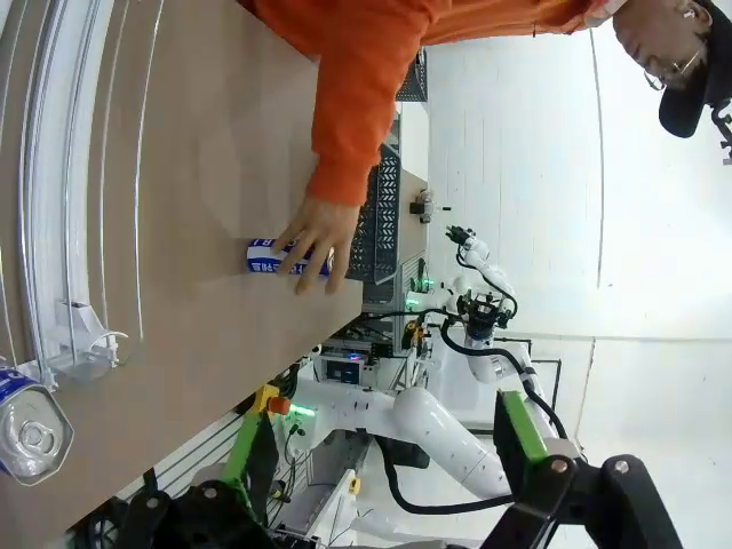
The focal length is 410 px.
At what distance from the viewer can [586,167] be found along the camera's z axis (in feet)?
12.33

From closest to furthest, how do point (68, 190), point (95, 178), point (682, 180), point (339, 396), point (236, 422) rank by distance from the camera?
1. point (68, 190)
2. point (95, 178)
3. point (236, 422)
4. point (339, 396)
5. point (682, 180)

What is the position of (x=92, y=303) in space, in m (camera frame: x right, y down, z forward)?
(-0.264, 0.007, 0.325)

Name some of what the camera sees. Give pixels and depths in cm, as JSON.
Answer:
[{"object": "dispenser", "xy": [63, 172], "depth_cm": 27.0}, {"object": "touched can", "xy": [280, 259], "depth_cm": 58.3}]

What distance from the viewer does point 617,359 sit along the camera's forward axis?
3.94 metres

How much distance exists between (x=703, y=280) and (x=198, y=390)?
16.156 feet

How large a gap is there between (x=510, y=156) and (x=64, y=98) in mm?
4241

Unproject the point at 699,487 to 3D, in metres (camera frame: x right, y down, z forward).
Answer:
(3.623, 2.136, 3.227)

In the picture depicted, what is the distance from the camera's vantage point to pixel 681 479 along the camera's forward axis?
344.2cm

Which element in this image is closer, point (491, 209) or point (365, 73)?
point (365, 73)

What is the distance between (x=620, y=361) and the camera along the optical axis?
3.93 metres

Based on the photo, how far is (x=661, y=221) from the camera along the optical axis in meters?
3.61

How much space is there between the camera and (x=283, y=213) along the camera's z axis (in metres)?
0.69

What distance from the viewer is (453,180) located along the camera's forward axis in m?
4.13

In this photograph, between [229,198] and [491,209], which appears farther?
[491,209]

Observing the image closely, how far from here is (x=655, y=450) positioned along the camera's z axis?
386.7cm

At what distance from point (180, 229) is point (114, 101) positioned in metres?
0.17

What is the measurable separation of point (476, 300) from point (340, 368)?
2.00 metres
